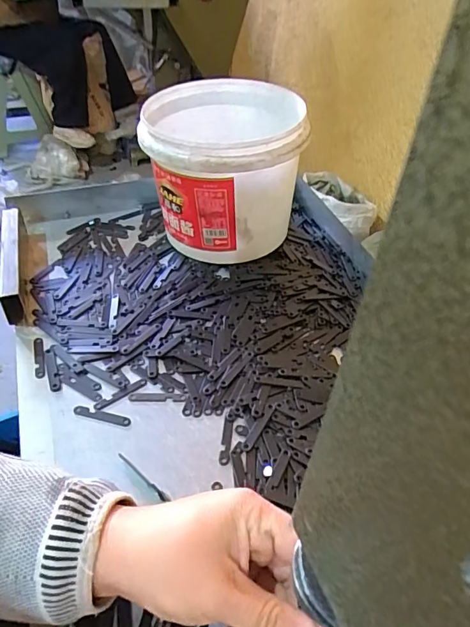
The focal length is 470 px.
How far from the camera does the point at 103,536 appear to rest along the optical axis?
9.68 inches

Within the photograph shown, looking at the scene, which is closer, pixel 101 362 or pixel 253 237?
pixel 101 362

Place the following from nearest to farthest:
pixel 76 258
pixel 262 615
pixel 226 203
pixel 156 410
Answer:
pixel 262 615 < pixel 156 410 < pixel 226 203 < pixel 76 258

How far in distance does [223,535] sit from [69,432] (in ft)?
0.679

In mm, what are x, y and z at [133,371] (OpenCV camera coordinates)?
(-97, 56, 448)

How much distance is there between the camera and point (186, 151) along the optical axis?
0.465m

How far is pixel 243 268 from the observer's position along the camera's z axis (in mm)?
562

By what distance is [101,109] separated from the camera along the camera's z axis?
226.6 centimetres

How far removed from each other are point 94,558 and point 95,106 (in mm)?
2436

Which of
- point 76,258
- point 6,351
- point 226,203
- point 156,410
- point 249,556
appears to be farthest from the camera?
point 6,351

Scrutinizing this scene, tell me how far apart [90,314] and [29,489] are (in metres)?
0.255

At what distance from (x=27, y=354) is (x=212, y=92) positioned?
38.1 cm

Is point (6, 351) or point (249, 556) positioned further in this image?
point (6, 351)

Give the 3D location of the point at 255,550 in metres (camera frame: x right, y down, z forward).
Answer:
(0.011, 0.126, 0.248)

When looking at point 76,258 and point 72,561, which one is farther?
point 76,258

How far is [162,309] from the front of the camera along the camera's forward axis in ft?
1.668

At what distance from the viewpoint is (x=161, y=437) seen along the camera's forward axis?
398 millimetres

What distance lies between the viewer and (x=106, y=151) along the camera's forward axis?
7.547ft

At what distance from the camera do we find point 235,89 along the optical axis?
0.575 metres

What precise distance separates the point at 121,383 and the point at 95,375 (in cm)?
2.7

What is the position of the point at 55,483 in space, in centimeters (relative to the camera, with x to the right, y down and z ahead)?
(-10.3, 9.7, 26.8)

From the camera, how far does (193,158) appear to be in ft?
1.532

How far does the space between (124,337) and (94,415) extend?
0.311ft
